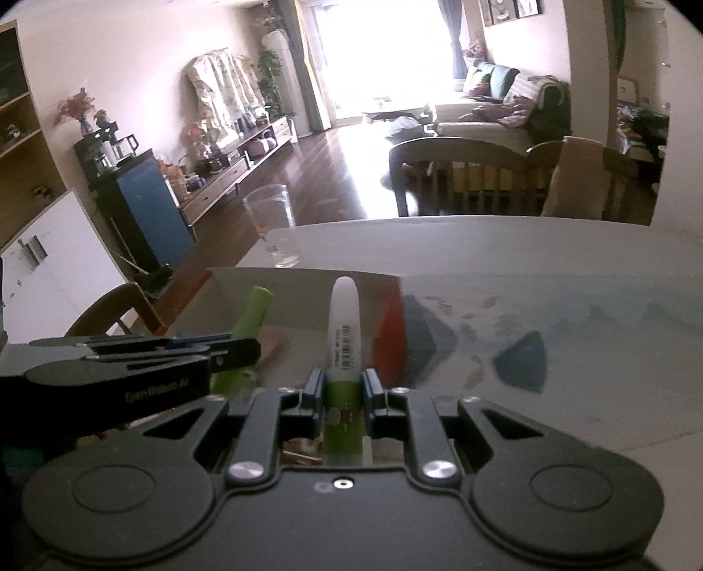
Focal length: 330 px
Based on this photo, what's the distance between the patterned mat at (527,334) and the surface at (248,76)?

Around 440 cm.

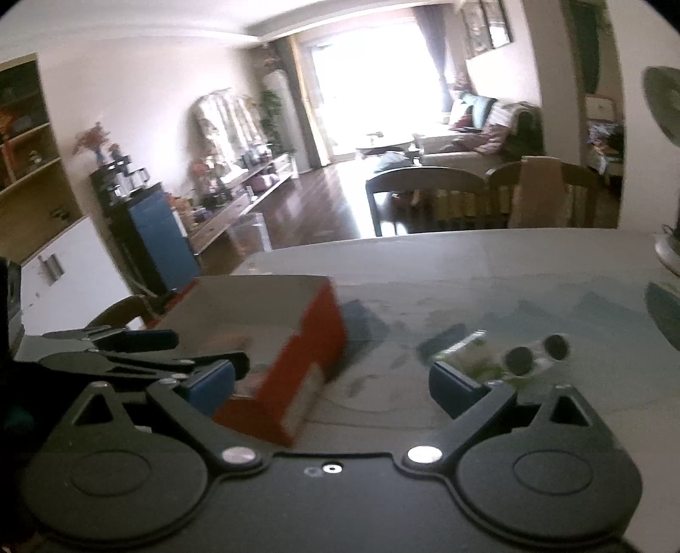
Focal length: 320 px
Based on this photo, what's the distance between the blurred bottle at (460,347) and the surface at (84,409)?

Around 37 cm.

